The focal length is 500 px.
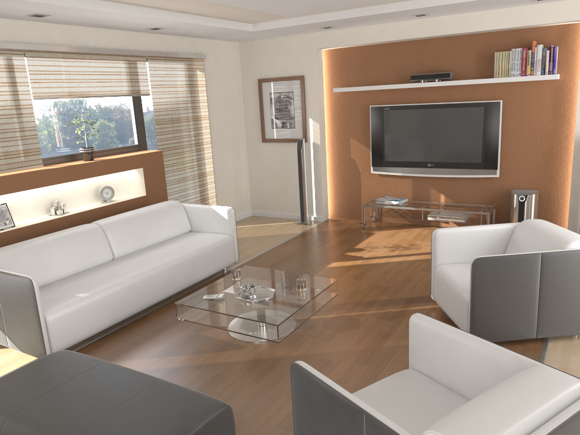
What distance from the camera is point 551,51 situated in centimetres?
525

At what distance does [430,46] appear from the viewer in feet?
19.8

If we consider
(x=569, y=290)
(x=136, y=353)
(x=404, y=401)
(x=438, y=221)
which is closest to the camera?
(x=404, y=401)

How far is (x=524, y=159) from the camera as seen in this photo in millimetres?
5779

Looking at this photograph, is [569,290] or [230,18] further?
[230,18]

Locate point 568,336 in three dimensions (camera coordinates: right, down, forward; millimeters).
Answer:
(1947, 828, 3505)

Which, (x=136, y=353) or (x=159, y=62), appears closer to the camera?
(x=136, y=353)

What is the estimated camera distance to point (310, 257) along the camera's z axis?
550cm

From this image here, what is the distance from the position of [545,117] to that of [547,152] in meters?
0.39

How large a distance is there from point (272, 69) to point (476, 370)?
18.2ft

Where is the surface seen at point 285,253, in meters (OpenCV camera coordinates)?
(-0.05, 0.41, 5.71)

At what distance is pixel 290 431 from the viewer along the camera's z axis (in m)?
2.67

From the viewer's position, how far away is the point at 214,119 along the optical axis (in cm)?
677

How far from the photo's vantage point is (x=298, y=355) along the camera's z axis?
3452mm

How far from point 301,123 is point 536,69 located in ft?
9.53

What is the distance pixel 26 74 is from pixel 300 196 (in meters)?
3.60

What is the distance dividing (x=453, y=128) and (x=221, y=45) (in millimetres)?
3240

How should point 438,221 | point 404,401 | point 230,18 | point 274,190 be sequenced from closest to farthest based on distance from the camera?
point 404,401 < point 230,18 < point 438,221 < point 274,190

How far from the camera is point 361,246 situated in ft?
19.1

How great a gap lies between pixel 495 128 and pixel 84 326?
4.76m

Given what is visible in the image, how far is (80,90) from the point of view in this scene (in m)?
4.96

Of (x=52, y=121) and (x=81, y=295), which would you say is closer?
(x=81, y=295)

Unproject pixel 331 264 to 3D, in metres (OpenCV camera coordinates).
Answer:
(0.43, 0.49, 5.24)
